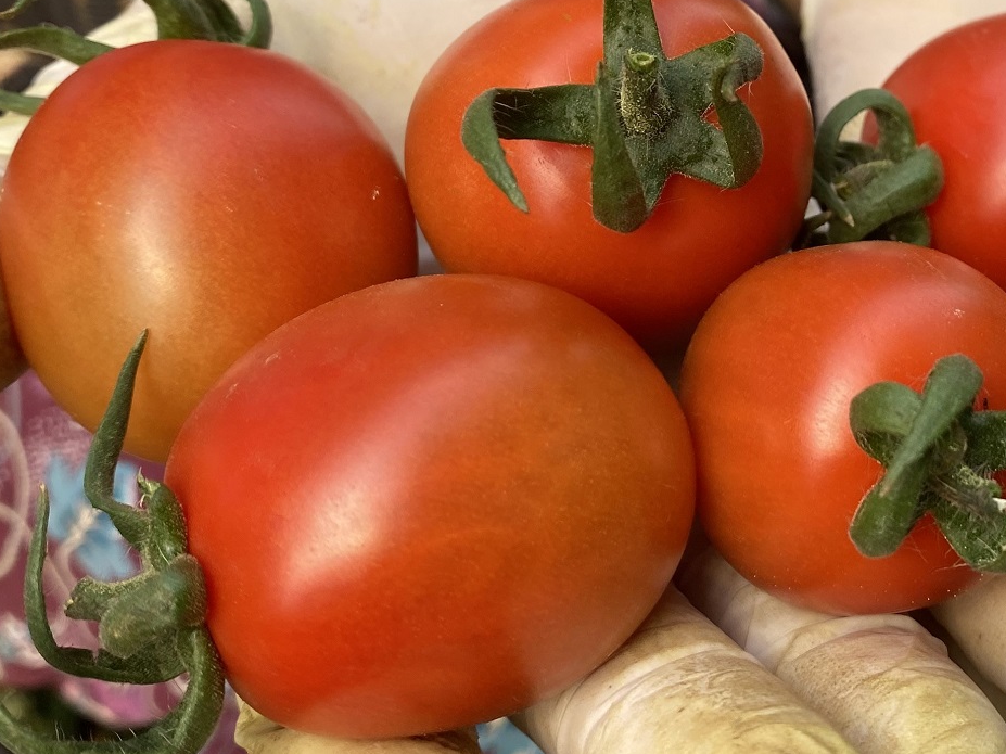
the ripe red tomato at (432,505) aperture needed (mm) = 53
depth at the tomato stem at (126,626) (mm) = 237
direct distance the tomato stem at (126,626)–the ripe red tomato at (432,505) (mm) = 37
